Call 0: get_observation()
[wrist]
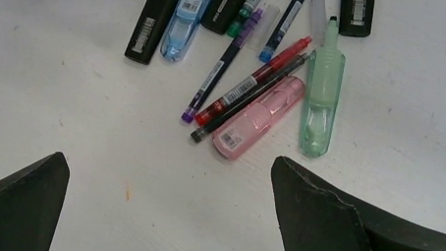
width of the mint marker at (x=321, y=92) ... 1.0 inches.
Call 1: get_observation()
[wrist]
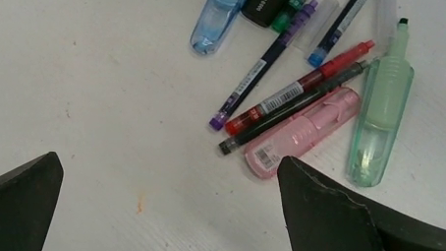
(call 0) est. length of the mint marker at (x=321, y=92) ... 4.6 inches.
